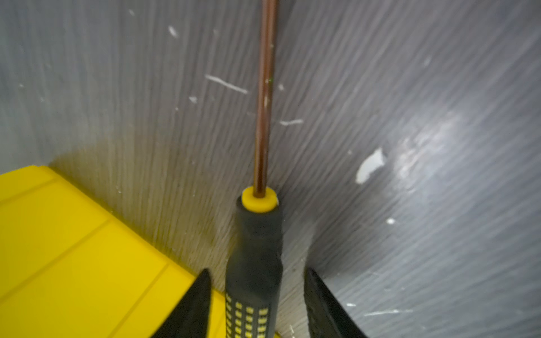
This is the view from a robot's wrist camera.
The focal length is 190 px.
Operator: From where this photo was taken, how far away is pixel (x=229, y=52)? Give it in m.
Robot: The estimated depth of pixel (x=229, y=52) from the camera is 0.059 m.
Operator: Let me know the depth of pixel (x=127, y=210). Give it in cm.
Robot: Pixel (x=127, y=210) is at a depth of 12.0 cm.
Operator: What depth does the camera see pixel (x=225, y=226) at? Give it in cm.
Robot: From the lens, pixel (x=225, y=226) is about 9.8 cm away.
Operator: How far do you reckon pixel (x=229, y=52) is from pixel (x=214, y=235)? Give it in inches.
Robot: The vector from pixel (x=229, y=52) to pixel (x=214, y=235) has a length of 3.3 in.
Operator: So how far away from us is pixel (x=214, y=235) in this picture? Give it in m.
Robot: Along the camera's viewing axis, pixel (x=214, y=235) is 0.104 m out.
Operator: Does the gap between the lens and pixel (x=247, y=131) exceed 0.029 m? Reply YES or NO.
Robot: YES.
